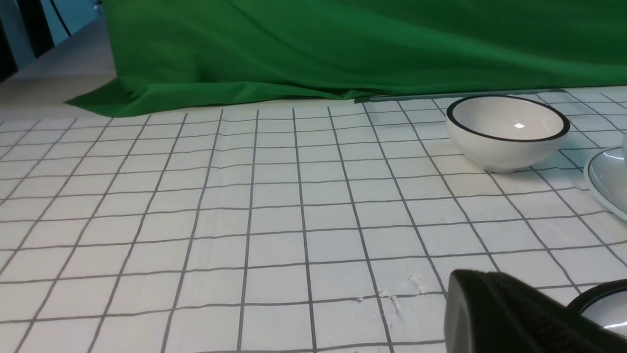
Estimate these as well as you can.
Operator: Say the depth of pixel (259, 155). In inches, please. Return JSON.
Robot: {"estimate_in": 19.7}
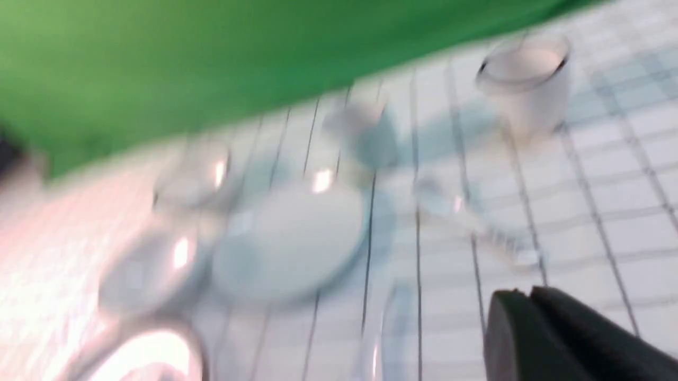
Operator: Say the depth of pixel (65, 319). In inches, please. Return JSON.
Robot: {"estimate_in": 21.5}
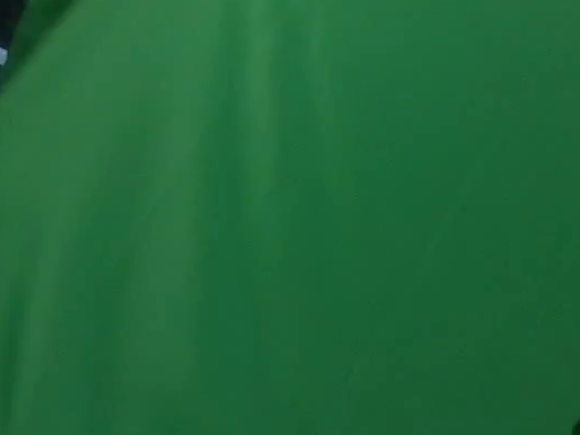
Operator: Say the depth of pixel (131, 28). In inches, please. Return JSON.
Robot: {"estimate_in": 27.1}
